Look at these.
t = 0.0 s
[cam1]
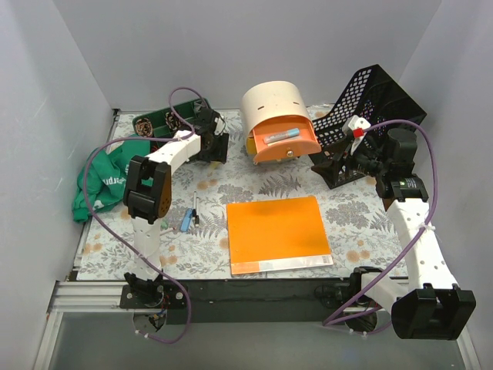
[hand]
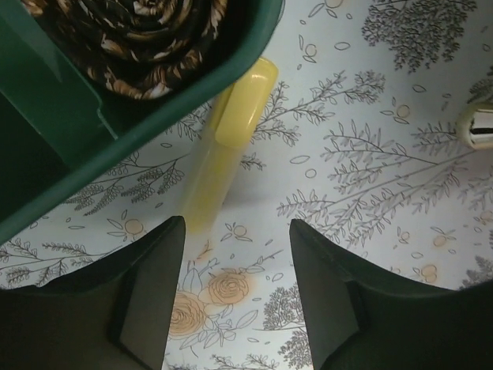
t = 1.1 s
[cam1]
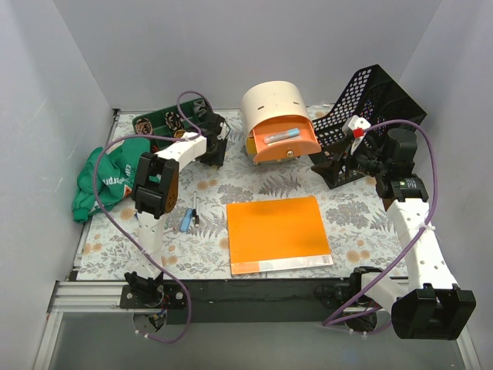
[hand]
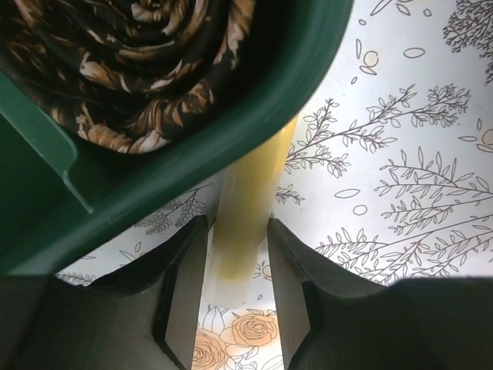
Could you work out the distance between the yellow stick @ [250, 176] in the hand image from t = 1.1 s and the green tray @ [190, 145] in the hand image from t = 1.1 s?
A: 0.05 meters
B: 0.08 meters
B: 0.08 meters

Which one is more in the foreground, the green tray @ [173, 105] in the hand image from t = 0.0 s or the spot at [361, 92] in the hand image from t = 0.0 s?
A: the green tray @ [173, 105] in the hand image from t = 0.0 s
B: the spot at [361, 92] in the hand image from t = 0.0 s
A: the green tray @ [173, 105] in the hand image from t = 0.0 s

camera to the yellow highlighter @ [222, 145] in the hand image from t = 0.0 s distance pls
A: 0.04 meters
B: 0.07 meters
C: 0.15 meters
C: 0.15 meters

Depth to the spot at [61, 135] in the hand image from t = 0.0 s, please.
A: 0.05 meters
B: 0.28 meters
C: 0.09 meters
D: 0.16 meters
D: 0.16 meters

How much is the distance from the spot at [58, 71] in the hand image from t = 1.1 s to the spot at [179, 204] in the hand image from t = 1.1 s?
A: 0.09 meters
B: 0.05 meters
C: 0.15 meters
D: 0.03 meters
A: 0.09 meters

